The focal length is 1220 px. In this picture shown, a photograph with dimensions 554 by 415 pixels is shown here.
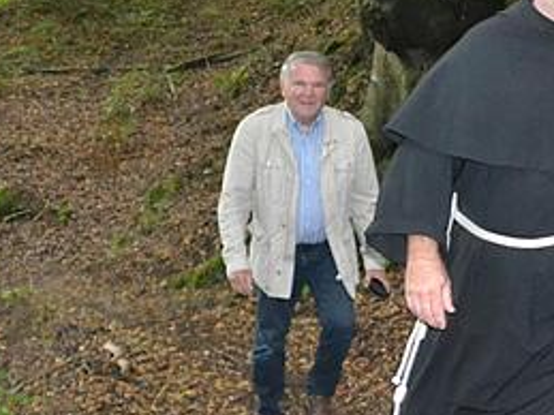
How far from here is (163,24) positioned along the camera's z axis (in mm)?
19185

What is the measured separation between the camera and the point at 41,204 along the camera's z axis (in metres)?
12.2

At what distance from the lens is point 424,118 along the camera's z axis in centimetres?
421

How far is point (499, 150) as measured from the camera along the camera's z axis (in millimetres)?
4143

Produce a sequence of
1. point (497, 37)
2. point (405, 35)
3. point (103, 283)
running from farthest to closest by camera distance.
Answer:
point (103, 283) → point (405, 35) → point (497, 37)

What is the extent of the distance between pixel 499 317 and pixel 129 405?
355 centimetres

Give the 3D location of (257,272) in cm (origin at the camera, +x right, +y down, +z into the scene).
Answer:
(-9, 32, 609)

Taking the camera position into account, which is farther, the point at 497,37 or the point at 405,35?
the point at 405,35

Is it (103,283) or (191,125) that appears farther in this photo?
(191,125)

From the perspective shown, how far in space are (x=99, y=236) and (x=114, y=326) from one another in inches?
99.4

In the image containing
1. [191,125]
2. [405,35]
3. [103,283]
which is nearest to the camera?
[405,35]

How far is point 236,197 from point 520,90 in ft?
6.91

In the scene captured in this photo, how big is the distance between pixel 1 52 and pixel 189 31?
2.96 meters

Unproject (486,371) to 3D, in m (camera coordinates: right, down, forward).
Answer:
(0.75, 0.59, 4.32)

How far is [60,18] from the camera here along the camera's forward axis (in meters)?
20.2

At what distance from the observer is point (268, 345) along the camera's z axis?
622 cm

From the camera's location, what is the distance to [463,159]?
13.9ft

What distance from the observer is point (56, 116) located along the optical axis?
1533 cm

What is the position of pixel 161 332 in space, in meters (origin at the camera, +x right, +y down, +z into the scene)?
(-0.79, 0.86, 8.48)

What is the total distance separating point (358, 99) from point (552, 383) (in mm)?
6943

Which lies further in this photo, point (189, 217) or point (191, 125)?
point (191, 125)

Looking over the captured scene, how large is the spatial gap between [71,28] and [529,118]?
1626cm

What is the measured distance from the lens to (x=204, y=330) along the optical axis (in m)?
8.45
